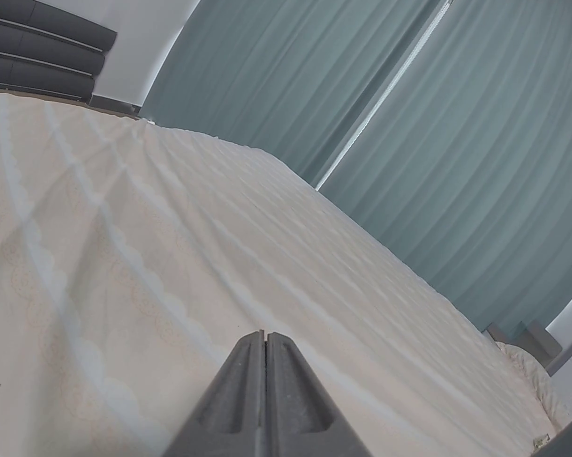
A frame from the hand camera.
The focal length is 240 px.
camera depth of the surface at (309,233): 53 centimeters.
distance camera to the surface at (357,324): 33 centimeters.
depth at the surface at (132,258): 18 centimeters.
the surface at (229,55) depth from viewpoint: 139 centimeters.
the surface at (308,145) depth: 137 centimeters.
